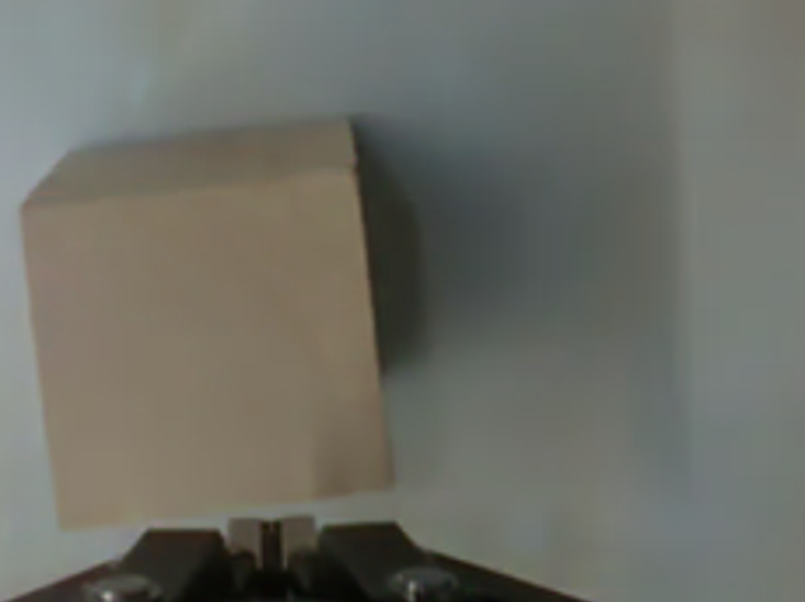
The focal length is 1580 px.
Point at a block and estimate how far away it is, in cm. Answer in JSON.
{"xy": [194, 232], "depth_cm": 27.1}
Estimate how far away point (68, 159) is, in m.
0.319
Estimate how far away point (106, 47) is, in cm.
32.5
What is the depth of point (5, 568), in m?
0.338
